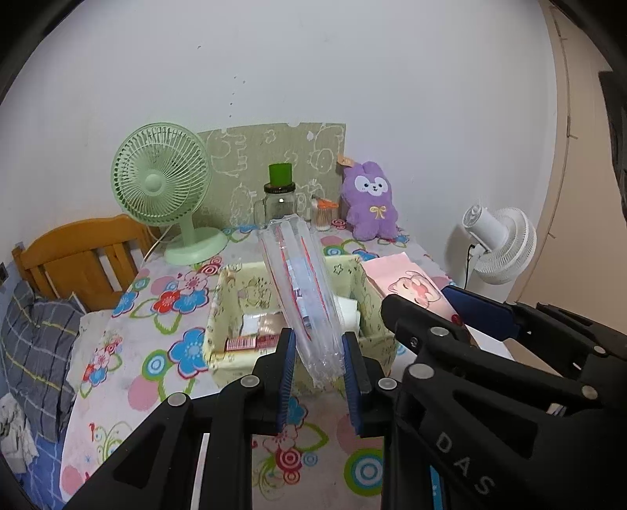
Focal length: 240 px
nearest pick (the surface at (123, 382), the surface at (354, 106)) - the surface at (123, 382)
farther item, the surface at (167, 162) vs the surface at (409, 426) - the surface at (167, 162)
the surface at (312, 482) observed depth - 17.6 cm
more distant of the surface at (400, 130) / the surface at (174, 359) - the surface at (400, 130)
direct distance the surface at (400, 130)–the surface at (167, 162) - 60.4 cm
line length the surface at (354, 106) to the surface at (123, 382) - 77.2 cm
